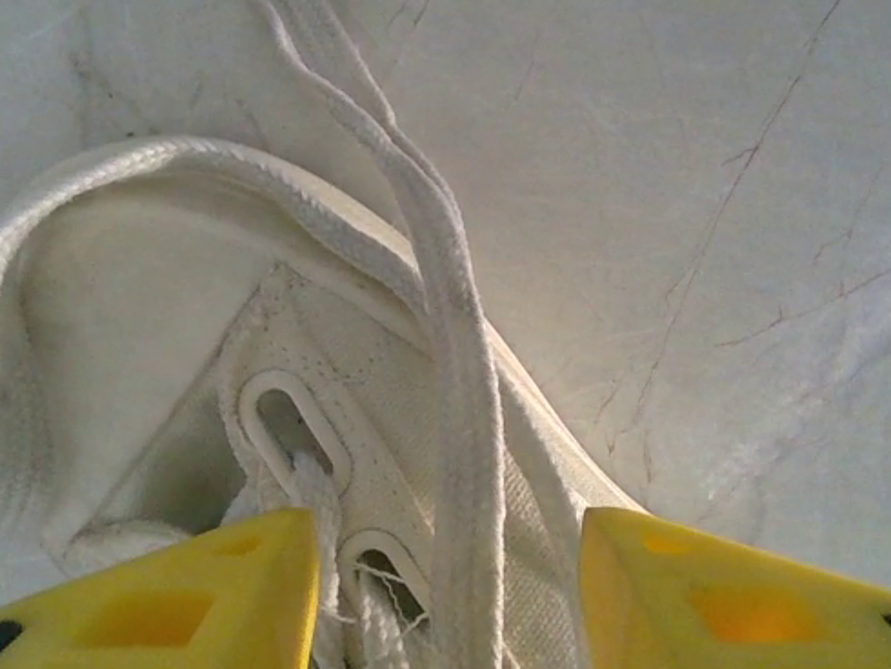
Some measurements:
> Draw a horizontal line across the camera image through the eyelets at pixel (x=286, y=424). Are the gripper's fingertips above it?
no
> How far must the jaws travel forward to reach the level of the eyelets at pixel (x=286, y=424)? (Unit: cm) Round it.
3 centimetres
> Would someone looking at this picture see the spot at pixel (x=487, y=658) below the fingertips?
yes
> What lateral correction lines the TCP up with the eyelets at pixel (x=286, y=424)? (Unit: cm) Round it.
3 centimetres to the left
